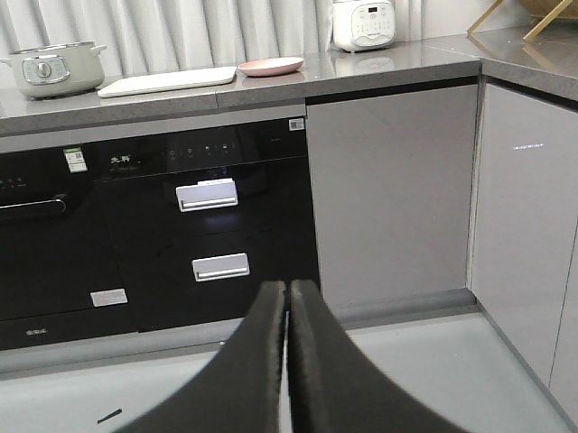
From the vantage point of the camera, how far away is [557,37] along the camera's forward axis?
1.300 meters

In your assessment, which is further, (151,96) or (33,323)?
(33,323)

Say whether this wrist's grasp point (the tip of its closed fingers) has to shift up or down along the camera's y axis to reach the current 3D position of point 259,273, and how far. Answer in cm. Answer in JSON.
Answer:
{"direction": "down", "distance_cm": 18.7}

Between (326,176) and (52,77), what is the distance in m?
0.824

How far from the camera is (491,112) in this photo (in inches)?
45.28

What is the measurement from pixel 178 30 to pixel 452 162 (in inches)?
43.44

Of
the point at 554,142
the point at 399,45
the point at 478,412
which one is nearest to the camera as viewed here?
the point at 554,142

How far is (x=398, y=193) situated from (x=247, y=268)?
506mm

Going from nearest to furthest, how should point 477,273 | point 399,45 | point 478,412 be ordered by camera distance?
point 478,412 → point 477,273 → point 399,45

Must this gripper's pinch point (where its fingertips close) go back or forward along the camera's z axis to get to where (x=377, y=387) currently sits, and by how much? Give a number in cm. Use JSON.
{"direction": "back", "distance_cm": 5.0}

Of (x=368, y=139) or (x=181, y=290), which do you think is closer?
(x=368, y=139)

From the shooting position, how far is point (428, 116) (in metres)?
1.208

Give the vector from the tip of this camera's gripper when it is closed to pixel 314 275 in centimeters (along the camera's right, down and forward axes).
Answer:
(8.1, 19.6, 128.5)

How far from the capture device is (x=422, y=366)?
1308 mm

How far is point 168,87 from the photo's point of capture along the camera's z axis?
123.1 centimetres

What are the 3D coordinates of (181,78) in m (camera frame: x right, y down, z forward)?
(-0.331, -0.391, 1.389)

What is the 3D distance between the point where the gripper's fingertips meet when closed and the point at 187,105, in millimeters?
1091

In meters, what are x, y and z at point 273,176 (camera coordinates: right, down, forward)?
(-0.044, -0.078, 1.253)

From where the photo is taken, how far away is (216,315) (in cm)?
143.9

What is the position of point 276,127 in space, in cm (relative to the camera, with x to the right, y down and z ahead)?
(-3.2, -20.5, 119.6)

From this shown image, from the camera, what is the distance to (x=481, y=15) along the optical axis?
1699 mm

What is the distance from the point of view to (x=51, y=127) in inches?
44.92

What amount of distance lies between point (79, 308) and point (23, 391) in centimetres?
33.4

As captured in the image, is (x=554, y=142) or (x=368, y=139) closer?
(x=554, y=142)

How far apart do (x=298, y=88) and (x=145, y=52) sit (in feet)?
2.776

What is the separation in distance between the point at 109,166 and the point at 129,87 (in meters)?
0.244

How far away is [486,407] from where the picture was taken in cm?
115.4
